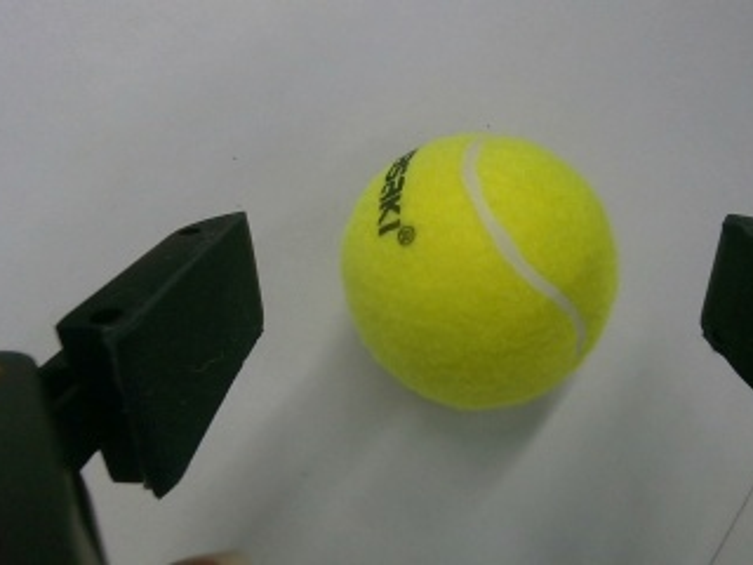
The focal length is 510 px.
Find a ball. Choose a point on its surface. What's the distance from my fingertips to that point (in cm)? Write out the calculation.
Where the fingertips would meet: at (472, 260), depth ≈ 10.8 cm
Ball: at (478, 271), depth ≈ 9.5 cm
Ahead = object depth - fingertip depth = 9.5 - 10.8 = -1.3 cm
Right of the fingertips ≈ 0.1 cm
Down from the fingertips ≈ 0.3 cm
Total distance = sqrt(ahead^2 + right^2 + down^2) = sqrt((-1.3)^2 + 0.1^2 + 0.3^2) = 1.3 cm
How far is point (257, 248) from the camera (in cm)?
15.5
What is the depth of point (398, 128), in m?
0.18
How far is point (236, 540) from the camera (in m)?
0.13
